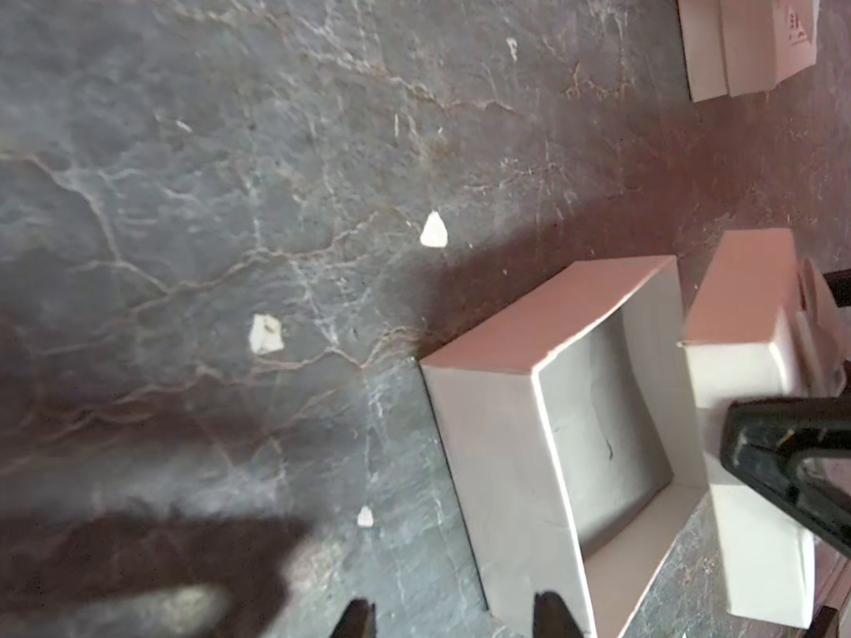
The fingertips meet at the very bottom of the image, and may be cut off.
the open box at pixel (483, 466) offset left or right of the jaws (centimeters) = right: 0.6
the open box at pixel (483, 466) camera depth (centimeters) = 12.3
